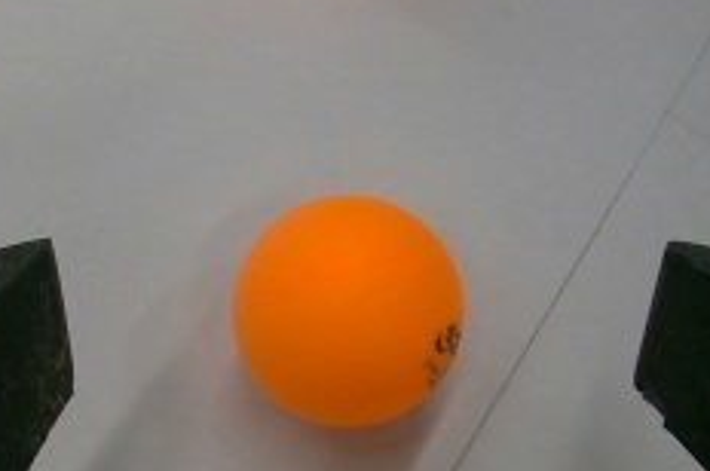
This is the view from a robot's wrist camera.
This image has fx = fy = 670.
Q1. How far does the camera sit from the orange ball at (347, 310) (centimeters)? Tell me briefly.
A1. Along the camera's viewing axis, the orange ball at (347, 310) is 9.8 centimeters out.

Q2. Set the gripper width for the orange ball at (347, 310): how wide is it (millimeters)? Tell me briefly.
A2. From the image, the width of the orange ball at (347, 310) is estimated at 36 millimeters.

